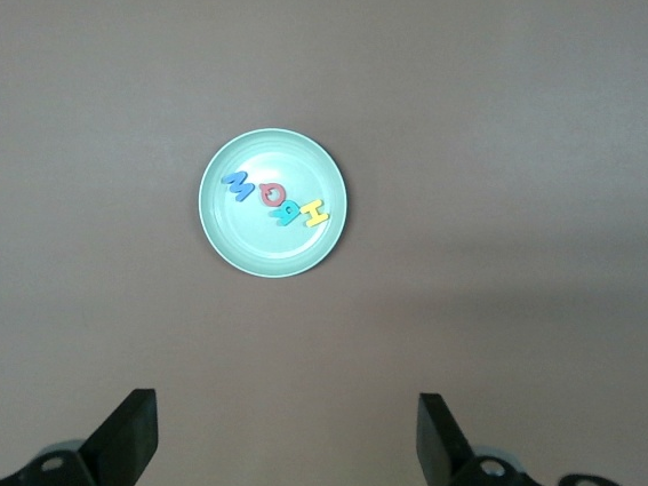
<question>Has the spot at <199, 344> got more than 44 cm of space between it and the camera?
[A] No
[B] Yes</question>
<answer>[B]</answer>
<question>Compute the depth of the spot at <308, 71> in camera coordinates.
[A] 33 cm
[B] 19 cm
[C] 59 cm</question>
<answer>[C]</answer>
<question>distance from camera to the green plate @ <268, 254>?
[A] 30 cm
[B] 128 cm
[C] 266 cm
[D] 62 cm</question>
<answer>[D]</answer>
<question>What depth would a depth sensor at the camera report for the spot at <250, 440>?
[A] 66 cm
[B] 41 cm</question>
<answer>[A]</answer>
